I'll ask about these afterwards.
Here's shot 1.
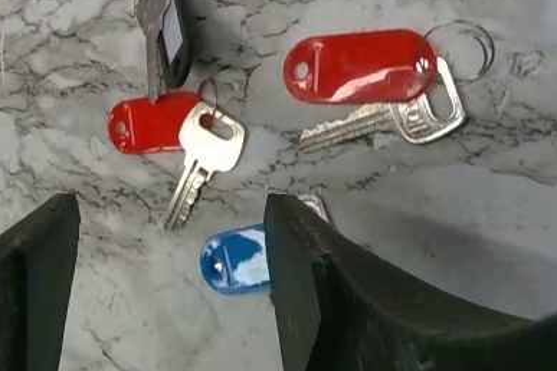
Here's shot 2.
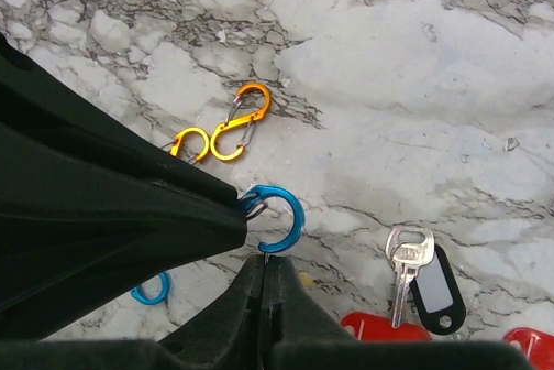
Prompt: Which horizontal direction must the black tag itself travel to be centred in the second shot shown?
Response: left

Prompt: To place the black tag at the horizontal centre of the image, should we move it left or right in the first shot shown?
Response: right

